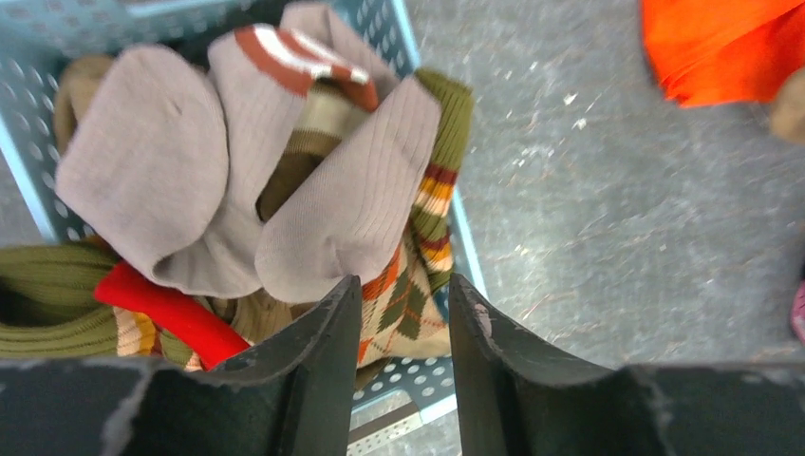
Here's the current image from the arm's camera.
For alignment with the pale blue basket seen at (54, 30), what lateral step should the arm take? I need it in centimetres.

From here, 18.4 cm to the left.

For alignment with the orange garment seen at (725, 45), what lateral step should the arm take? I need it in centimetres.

From here, 30.2 cm to the right.

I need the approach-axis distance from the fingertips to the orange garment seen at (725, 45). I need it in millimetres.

294 mm from the fingertips.

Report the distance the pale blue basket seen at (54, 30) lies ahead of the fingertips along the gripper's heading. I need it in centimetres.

About 13.8 cm along the axis.

